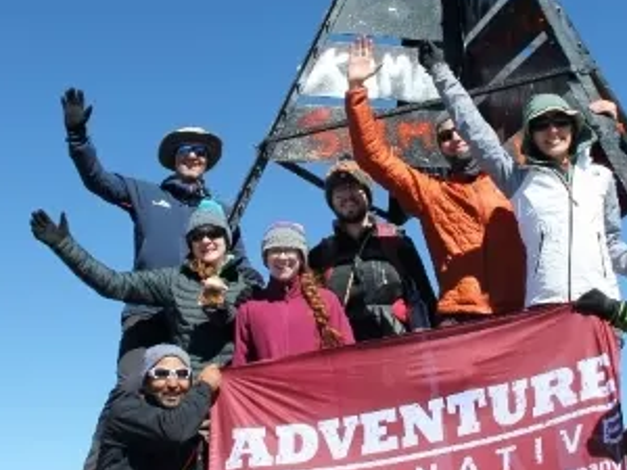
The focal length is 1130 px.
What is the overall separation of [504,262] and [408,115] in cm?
315

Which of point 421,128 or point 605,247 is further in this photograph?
point 421,128

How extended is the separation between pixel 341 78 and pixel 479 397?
4083 millimetres

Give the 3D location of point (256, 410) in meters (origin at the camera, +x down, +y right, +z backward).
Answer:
(1.02, -0.33, -6.65)

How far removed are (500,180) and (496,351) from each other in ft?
3.64

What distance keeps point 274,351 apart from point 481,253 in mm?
1426

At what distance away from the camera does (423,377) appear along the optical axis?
6514mm

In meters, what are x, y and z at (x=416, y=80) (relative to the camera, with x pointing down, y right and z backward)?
(-1.41, 0.94, -10.21)

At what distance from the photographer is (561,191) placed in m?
6.60

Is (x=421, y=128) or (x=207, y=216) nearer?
(x=207, y=216)

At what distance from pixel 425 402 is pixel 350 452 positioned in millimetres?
517

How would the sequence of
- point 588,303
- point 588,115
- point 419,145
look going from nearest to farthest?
point 588,303 → point 588,115 → point 419,145

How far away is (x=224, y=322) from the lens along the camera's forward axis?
24.0 ft

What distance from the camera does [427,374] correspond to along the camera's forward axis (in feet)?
21.4

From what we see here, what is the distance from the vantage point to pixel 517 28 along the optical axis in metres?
8.90

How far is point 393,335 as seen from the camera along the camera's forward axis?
7068 millimetres

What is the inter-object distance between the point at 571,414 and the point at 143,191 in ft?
12.0

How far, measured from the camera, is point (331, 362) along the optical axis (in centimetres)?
665

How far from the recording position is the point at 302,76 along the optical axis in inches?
378

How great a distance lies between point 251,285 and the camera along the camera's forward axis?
7645 millimetres

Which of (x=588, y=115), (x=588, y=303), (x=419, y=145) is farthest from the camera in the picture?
(x=419, y=145)

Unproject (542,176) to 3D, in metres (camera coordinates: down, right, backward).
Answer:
(-0.35, 1.37, -6.69)

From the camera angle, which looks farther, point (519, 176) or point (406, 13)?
point (406, 13)
